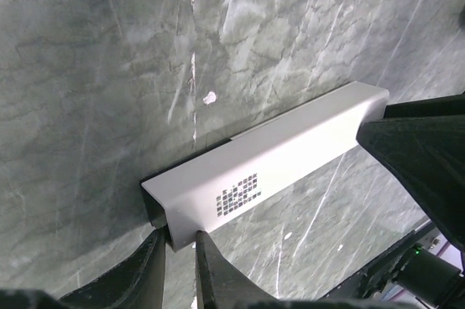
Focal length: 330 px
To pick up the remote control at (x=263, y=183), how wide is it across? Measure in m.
Somewhere near 0.034 meters.
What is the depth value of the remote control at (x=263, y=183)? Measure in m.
Somewhere near 0.156 meters.
